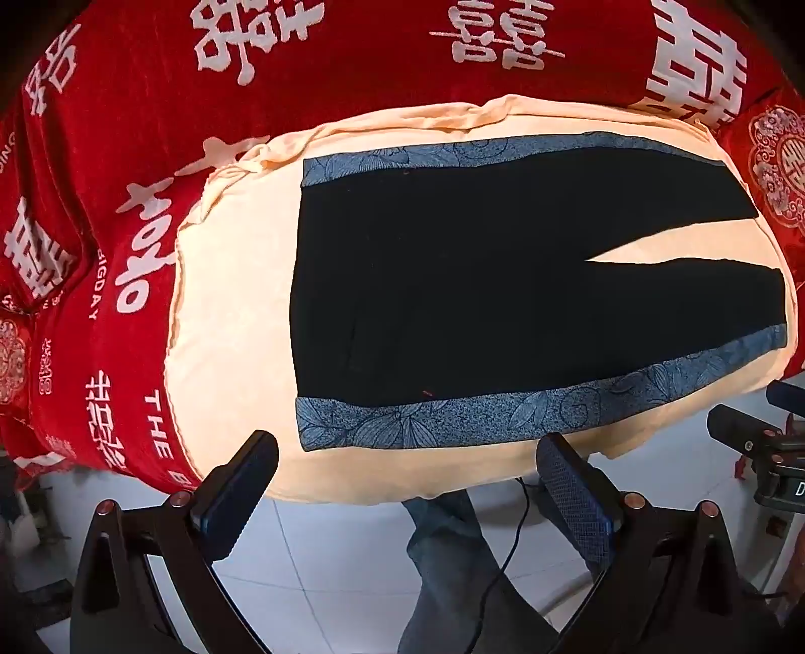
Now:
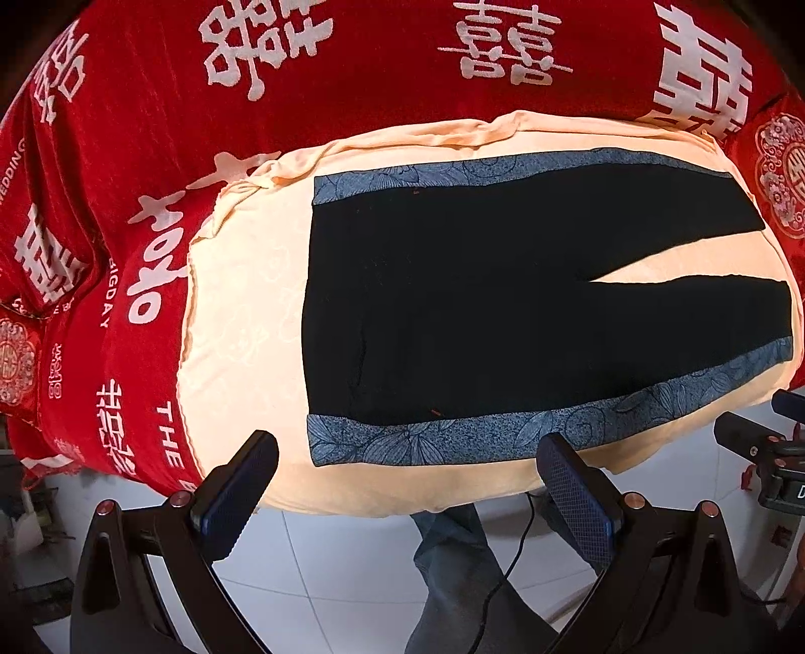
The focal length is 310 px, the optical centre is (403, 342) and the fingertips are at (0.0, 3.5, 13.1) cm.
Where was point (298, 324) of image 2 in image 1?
[286, 306]
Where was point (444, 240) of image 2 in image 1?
[434, 220]
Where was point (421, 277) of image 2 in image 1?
[411, 257]
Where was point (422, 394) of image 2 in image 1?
[412, 377]
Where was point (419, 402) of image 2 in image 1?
[410, 386]
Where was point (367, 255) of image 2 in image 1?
[356, 235]
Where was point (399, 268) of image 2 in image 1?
[389, 248]
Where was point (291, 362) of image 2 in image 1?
[279, 345]
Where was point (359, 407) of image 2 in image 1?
[349, 390]
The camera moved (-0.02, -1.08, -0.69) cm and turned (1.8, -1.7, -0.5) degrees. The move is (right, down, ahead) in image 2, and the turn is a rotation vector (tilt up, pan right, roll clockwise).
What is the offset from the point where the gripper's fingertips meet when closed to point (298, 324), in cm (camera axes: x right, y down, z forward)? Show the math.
In image 1: (286, 306)
Lens distortion: small
Without the rotation = (286, 306) rotated by (-1.8, 1.7, 0.5) degrees = (297, 315)
Disparity in y = 315 - 324 = -9 px, too small to triangulate
Depth by eye ~ 35.1 cm
Right of the camera ~ -12.4 cm
Down from the camera ~ -2.1 cm
From the fingertips = (right, down, depth) - fingertips = (-12.4, -2.1, 35.1) - (0.0, 3.5, 13.1) = (-12.4, -5.6, 22.0) cm
Between the fingers? no
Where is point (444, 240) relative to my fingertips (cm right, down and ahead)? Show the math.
In image 1: (434, 220)
Lens distortion: small
Without the rotation = (434, 220) rotated by (-1.8, 1.7, 0.5) degrees = (444, 231)
Disparity in y = 231 - 240 = -9 px, too small to triangulate
Depth by eye ~ 33.8 cm
Right of the camera ~ 4.6 cm
Down from the camera ~ -11.6 cm
From the fingertips = (right, down, depth) - fingertips = (4.6, -11.6, 33.8) - (0.0, 3.5, 13.1) = (4.6, -15.1, 20.7) cm
Between the fingers? no
